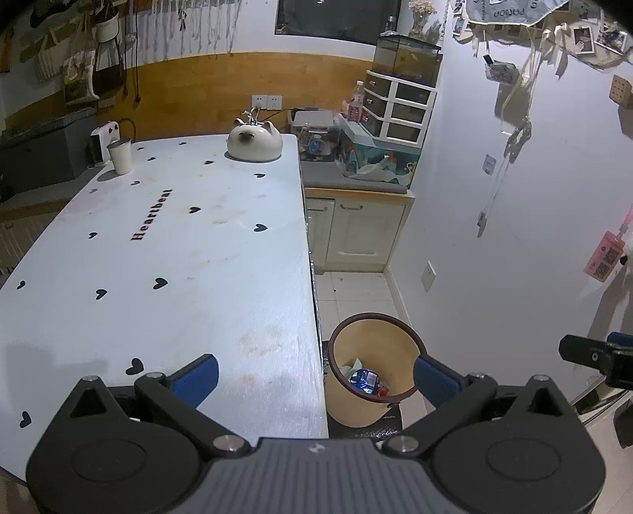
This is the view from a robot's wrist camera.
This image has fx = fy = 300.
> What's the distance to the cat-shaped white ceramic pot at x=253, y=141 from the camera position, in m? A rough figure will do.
About 0.76 m.
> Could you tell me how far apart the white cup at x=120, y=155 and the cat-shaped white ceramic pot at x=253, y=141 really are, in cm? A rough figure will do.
About 42 cm.
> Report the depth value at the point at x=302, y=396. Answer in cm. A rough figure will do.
About 33 cm.
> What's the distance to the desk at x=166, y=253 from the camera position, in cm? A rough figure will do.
About 49 cm.
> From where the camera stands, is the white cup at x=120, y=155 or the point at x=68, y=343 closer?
The point at x=68, y=343.
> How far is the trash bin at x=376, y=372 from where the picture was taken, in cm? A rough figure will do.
About 79 cm.
